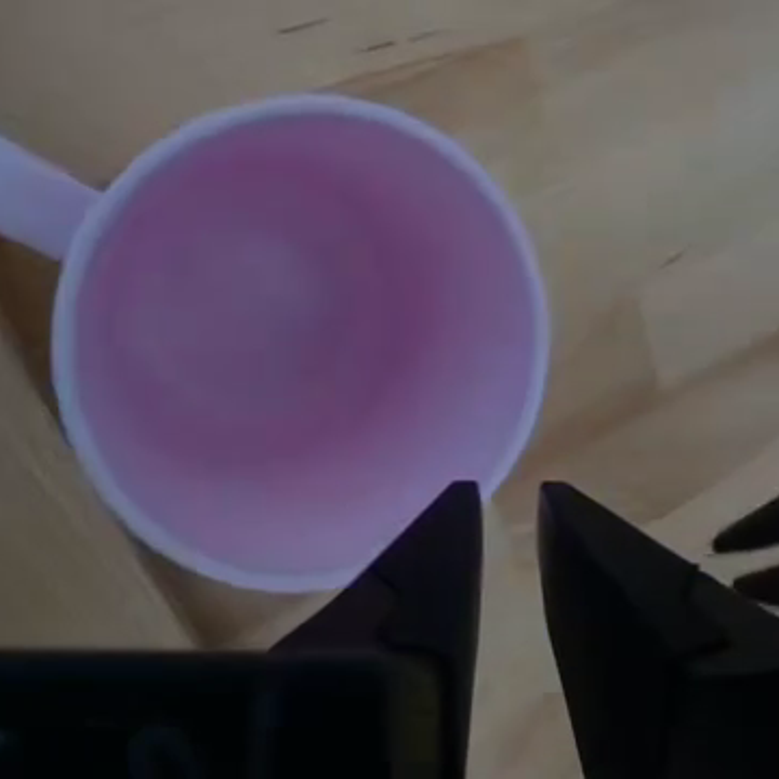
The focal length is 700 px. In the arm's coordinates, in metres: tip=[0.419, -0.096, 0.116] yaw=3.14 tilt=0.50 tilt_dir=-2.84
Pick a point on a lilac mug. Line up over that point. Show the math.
Lilac mug: pixel (297, 362)
Spot straight below the gripper: (321, 404)
Error right in the image ≈ -0.003 m
Error up in the image ≈ 0.010 m
Image right, in the arm's axes = (cos(yaw), sin(yaw)) = (cos(3.14), sin(3.14)) = (-1.000, 0.002)
Image up, in the arm's axes = (-sin(yaw), cos(yaw)) = (-0.002, -1.000)
Move = error right · image right + error up · image up = -0.003 · (-1.000, 0.002) + 0.010 · (-0.002, -1.000) = (0.003, -0.010) m
Target = tip + move = (0.419, -0.096) + (0.003, -0.010) = (0.422, -0.106) m
Length of the move = √(0.003² + (-0.010)²) = 0.010 m
Lined up to begin with (within 0.02 m)? 0.010 < 0.02, so yes
